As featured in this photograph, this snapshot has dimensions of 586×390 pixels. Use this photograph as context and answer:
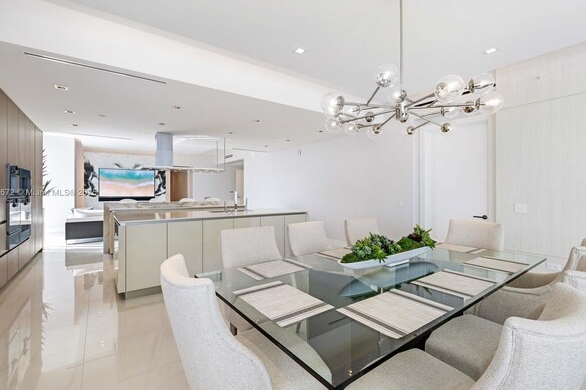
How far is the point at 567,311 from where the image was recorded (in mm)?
827

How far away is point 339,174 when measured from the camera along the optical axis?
5.89 metres

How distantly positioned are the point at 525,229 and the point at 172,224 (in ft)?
13.9

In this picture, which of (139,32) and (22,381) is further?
(139,32)

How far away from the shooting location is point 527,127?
327 cm

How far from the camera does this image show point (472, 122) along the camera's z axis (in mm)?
3829

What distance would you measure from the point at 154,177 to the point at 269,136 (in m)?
6.10

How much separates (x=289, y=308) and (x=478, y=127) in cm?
385

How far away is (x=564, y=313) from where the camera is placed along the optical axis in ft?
2.74

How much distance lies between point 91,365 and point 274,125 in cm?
391

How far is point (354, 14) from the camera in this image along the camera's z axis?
7.15 ft

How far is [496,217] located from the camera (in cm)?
355

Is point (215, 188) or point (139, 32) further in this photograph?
point (215, 188)

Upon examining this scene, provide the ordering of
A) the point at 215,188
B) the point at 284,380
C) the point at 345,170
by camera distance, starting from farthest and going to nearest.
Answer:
1. the point at 215,188
2. the point at 345,170
3. the point at 284,380

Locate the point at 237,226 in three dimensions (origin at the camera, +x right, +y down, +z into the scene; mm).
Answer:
(-800, 450, 3966)

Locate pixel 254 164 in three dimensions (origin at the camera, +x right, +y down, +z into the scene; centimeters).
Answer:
(-129, -101, 916)

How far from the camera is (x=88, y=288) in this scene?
3.45 m

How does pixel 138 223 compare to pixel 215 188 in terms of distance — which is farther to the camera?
pixel 215 188

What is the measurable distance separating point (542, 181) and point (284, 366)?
11.7ft

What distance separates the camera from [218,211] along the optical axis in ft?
16.3

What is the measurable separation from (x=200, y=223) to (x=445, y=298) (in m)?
2.97

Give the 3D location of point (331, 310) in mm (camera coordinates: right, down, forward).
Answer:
(179, 543, 1313)

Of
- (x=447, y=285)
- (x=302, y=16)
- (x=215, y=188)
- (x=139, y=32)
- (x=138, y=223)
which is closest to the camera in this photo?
(x=447, y=285)
